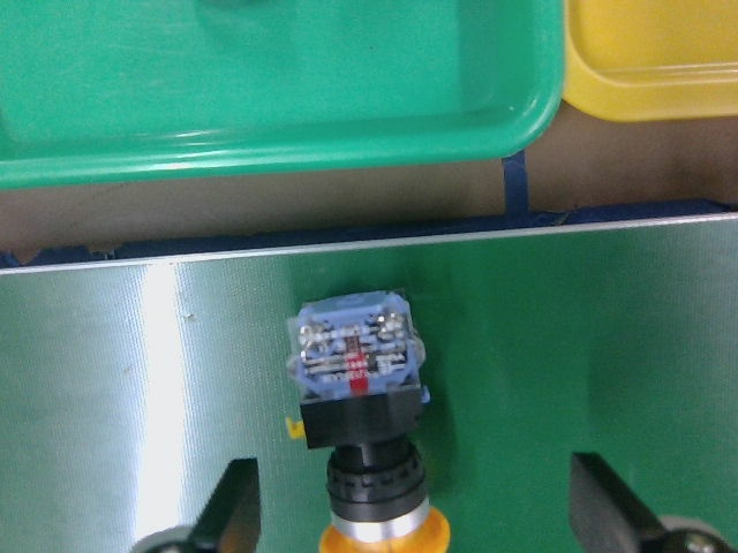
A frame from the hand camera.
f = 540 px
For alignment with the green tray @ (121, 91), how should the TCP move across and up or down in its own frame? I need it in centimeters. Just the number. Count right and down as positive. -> -11.7, -12.7
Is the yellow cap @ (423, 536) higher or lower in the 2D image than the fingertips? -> lower
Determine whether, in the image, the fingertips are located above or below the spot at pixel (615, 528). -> above
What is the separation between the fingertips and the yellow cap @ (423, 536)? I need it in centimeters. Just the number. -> 2.0
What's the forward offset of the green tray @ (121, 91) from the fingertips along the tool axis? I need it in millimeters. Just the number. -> 79
